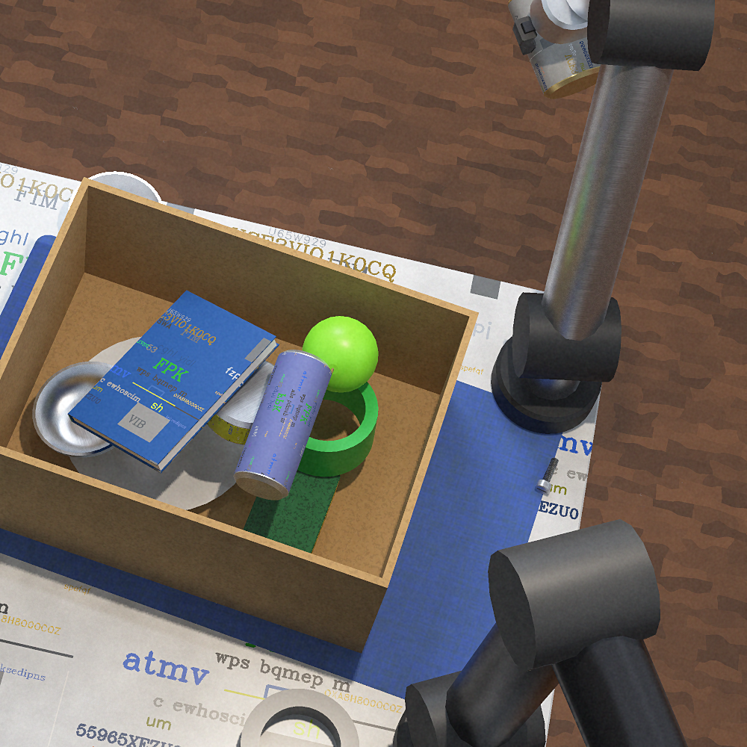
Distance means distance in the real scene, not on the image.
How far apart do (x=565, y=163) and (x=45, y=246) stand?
126.6 cm

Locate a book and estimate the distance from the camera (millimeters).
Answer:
(173, 380), 2020 millimeters

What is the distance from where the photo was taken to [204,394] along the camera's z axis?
200.2 cm

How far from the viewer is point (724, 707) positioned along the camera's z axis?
9.588ft

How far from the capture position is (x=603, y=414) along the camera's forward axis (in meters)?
3.104

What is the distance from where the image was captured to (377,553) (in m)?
2.107

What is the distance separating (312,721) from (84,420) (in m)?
0.355

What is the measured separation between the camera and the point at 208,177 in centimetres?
319.4

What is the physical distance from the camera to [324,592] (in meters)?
1.962

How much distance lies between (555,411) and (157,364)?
0.413 meters

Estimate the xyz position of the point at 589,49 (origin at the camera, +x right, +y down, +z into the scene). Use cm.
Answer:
(18.9, -28.4, 188.5)

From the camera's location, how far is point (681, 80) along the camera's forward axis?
3.400m

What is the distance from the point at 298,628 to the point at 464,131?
4.596 ft

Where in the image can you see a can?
(282, 425)

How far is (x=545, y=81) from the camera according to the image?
2202mm

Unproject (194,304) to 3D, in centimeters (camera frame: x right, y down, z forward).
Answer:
(-17.2, -6.7, 207.4)

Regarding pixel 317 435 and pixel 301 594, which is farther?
pixel 317 435

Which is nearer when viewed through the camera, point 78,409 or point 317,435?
point 78,409

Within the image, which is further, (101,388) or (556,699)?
(556,699)
